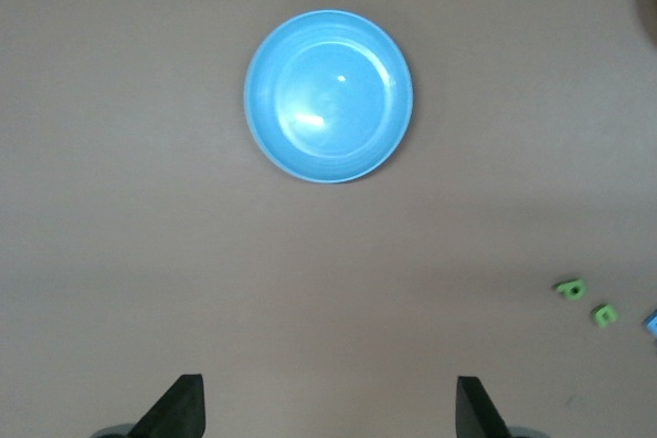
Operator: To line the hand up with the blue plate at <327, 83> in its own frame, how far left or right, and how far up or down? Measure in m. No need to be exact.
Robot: Go 0.03 metres left and 0.22 metres up.
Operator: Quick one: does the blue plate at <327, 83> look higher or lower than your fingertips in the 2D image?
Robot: The blue plate at <327, 83> is higher in the 2D image.
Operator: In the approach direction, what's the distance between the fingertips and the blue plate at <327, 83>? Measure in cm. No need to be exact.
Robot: Approximately 38 centimetres.
